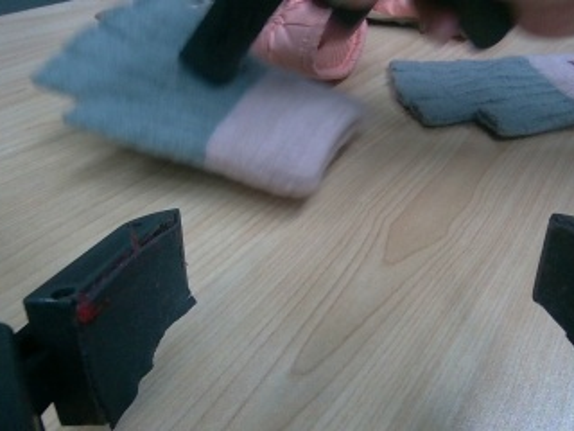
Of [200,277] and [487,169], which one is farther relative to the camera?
[487,169]

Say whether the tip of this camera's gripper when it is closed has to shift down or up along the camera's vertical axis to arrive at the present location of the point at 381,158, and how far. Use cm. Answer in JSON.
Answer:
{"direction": "up", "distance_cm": 3.9}

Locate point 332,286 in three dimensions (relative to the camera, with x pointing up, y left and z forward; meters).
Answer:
(-0.028, -0.018, 0.151)

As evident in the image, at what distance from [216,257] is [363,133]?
0.12m

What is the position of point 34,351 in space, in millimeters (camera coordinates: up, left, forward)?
(-21, 38, 63)

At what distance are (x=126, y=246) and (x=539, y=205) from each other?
0.18 meters

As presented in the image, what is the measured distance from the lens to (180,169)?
21.2cm

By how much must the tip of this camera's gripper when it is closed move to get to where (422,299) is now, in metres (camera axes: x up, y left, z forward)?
(-0.024, -0.031, 0.032)

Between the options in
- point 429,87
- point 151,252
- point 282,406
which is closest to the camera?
point 151,252

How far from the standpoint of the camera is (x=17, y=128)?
0.823ft

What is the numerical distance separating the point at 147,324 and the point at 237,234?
0.10 m

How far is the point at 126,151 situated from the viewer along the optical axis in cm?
22.8

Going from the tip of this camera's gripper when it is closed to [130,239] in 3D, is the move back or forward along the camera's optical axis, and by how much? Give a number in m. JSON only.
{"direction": "back", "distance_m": 0.035}

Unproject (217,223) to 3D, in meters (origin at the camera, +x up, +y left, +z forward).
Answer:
(-0.004, 0.031, 0.181)

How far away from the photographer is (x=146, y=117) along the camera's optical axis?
0.19m

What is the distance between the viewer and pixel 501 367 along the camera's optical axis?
4.83 inches

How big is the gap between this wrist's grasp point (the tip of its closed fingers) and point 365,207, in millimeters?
75

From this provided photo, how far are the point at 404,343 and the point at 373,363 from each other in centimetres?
1.3

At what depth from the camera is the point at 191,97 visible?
0.650 ft

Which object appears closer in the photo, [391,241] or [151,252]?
[151,252]

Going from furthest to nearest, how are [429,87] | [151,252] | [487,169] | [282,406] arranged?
[429,87], [487,169], [282,406], [151,252]

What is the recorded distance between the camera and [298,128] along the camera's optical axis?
0.19 meters

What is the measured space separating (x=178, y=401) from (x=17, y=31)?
409mm

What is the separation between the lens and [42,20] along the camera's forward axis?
1.340 feet

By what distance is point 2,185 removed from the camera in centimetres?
20.9

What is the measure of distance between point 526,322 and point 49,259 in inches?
7.45

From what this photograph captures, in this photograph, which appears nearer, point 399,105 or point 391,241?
point 391,241
